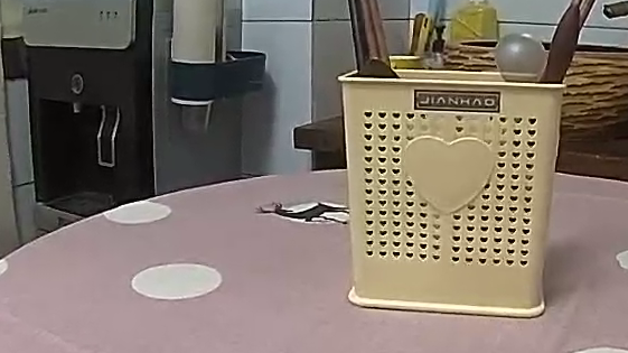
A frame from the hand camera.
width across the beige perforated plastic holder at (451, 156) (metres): 0.133
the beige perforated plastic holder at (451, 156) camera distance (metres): 0.438
